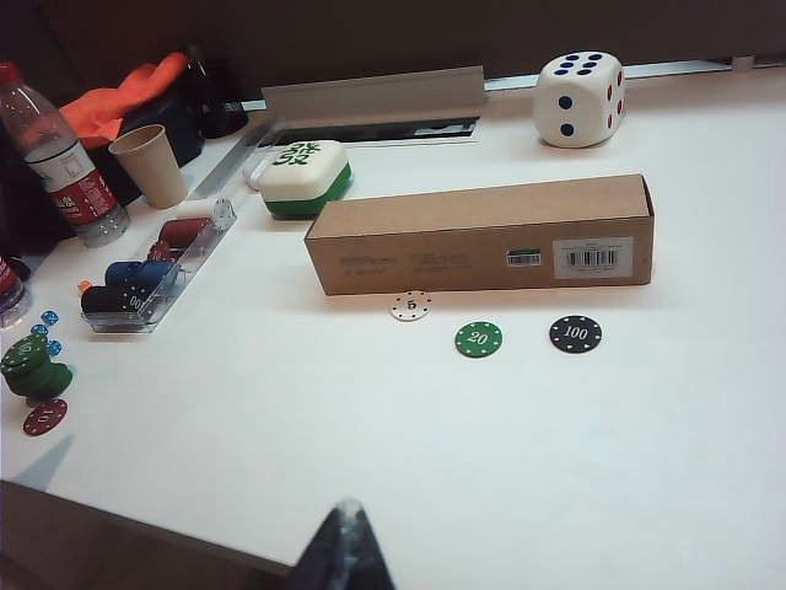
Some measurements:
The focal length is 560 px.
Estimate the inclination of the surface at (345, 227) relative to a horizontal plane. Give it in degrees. 0
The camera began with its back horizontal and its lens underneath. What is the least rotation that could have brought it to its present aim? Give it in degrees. 51
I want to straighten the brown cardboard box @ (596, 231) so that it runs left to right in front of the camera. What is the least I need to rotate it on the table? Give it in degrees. 12
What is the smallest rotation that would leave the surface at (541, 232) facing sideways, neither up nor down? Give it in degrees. 4
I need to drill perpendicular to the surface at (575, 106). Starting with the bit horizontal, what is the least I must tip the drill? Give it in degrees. 1
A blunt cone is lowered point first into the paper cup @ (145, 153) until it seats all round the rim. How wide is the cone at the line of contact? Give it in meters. 0.06
